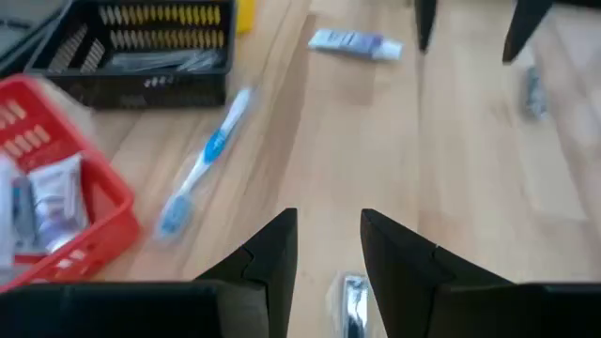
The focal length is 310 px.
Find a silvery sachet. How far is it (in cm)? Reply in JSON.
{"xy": [352, 302], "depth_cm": 19.1}
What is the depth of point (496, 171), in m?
0.264
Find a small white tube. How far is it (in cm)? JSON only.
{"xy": [355, 42], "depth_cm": 33.1}
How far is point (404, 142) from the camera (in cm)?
27.6
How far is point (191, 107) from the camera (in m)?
0.280
